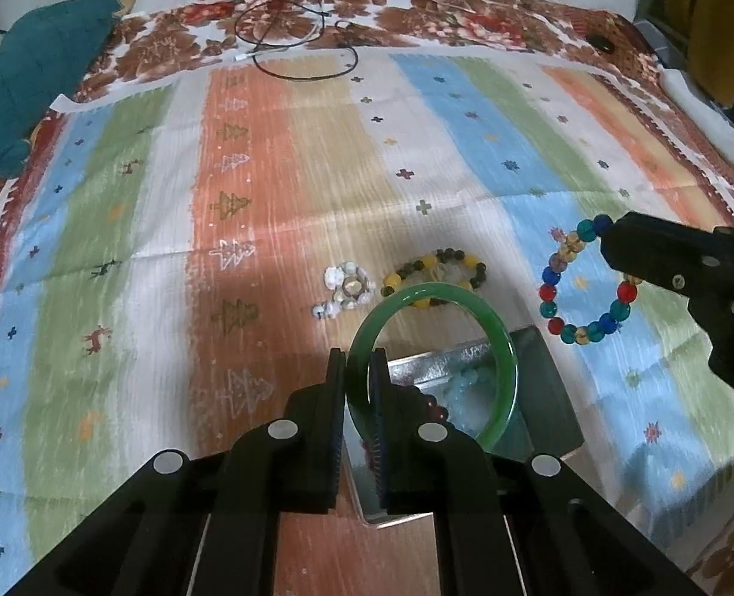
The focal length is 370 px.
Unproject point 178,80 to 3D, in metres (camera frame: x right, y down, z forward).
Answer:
(-0.324, -0.369, 0.488)

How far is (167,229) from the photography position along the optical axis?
32.6 cm

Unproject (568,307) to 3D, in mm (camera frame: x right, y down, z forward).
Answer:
(189, 12, 308)

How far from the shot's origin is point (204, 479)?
0.066m

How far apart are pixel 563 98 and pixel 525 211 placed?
37.7cm

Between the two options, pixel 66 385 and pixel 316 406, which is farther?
pixel 66 385

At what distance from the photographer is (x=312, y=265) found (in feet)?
1.044

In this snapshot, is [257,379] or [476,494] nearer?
[476,494]

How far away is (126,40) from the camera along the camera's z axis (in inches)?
21.62

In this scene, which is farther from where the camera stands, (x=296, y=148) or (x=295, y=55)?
(x=295, y=55)

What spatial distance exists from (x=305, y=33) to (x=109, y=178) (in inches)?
18.97

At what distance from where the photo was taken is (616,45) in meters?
0.690

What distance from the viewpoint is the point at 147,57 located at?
531 mm

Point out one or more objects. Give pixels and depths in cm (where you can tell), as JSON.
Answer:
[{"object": "striped cloth", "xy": [289, 164], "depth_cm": 38.4}, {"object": "white power strip", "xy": [709, 116]}, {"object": "teal pillow", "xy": [14, 80]}, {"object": "pale blue bracelet", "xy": [462, 386]}, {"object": "shell ornament", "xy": [346, 287], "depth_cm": 30.9}, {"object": "green bangle", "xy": [499, 331]}]

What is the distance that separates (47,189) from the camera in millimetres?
353

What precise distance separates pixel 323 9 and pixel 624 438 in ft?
2.983

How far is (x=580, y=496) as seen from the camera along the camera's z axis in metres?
0.057

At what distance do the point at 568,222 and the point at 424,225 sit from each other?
0.577 feet
